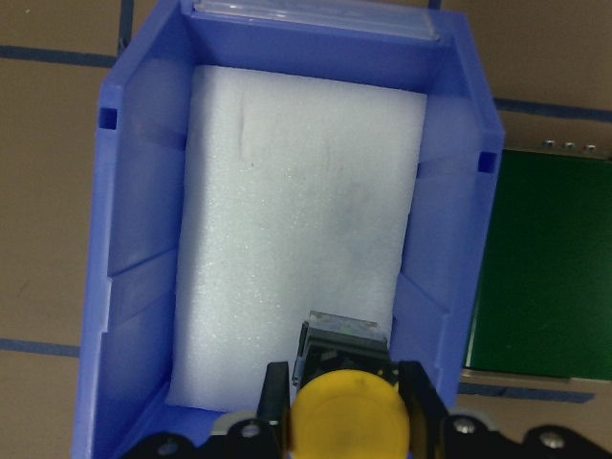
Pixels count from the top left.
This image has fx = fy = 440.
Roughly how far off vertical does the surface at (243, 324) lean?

89 deg

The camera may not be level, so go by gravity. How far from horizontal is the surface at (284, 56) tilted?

64 deg

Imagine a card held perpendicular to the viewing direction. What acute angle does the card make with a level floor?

5 deg

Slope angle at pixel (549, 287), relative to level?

1 deg

